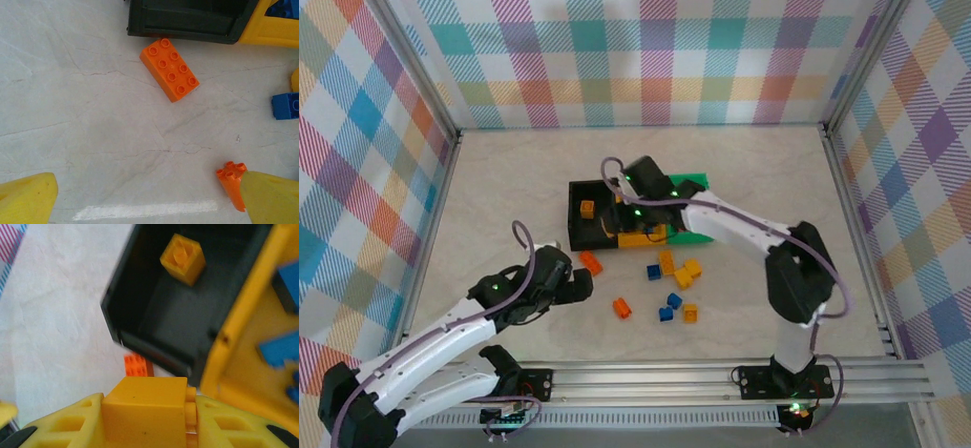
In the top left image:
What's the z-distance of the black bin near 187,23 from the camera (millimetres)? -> 179 millimetres
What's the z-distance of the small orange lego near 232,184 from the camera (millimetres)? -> 184 millimetres
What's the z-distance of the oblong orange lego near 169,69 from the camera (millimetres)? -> 189 millimetres
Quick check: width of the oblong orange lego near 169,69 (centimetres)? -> 3.6 centimetres
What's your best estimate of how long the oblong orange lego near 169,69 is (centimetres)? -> 6.3 centimetres
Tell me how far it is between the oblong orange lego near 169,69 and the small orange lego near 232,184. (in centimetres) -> 13.4 centimetres
